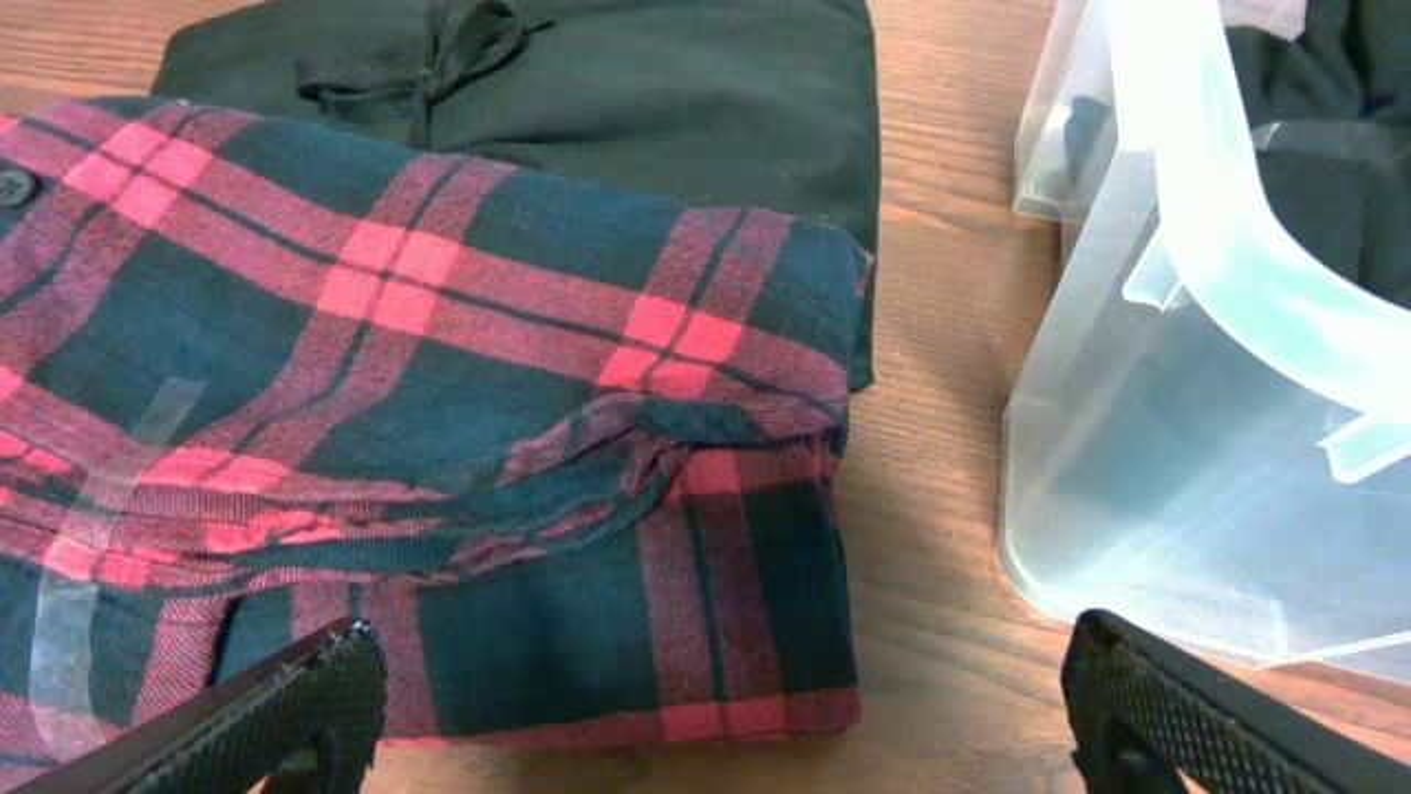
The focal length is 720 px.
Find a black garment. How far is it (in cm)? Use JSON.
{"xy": [693, 100], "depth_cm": 24.5}
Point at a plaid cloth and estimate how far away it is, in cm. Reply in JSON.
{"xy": [497, 451], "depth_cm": 17.4}
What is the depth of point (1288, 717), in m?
0.064
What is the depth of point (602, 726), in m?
0.163
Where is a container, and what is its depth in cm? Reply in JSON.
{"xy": [1207, 497], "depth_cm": 12.6}
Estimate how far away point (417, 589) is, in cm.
16.3
